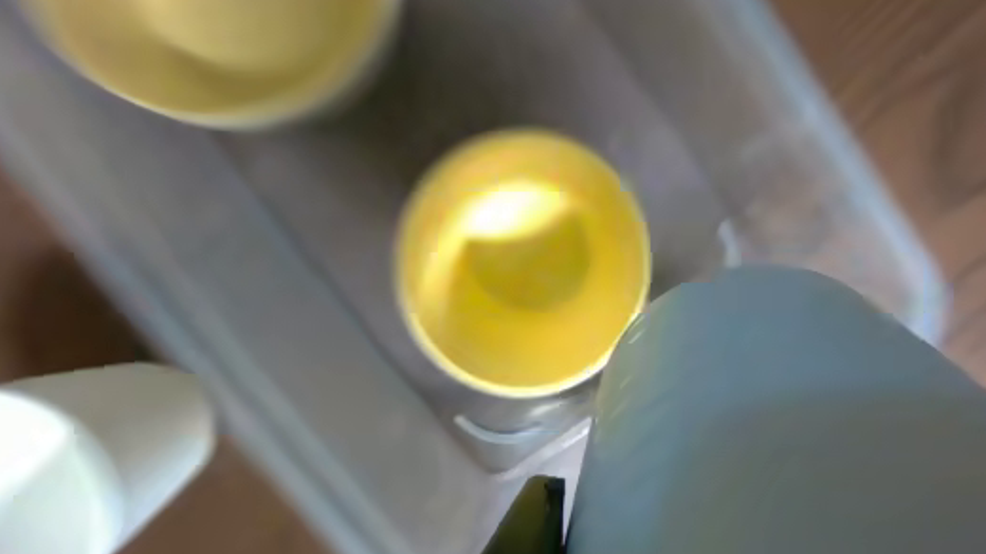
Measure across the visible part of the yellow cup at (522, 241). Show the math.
Real span: about 8.2 cm
Edge pixels: (522, 129), (522, 397)
Apparent span = 397 - 129 = 268 px
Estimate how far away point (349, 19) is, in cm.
23.2
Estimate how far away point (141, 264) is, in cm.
26.4
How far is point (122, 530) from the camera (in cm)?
20.3
